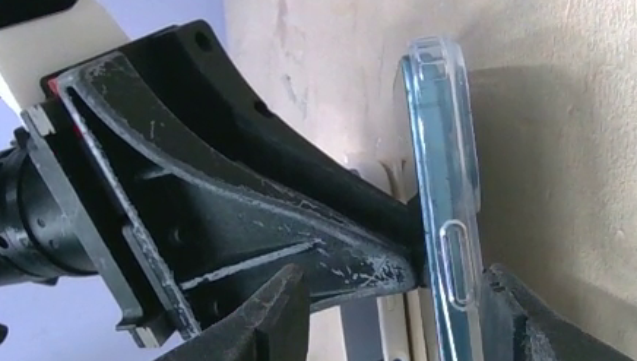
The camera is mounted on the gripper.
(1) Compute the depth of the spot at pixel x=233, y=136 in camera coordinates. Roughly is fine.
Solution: About 23 cm
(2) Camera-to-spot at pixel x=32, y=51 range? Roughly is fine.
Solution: About 22 cm
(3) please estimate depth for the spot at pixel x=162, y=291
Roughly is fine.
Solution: About 22 cm
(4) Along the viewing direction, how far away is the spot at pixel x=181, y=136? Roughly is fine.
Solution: About 21 cm
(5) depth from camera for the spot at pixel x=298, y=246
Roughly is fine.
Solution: About 21 cm
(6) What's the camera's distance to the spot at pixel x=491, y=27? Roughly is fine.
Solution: About 18 cm
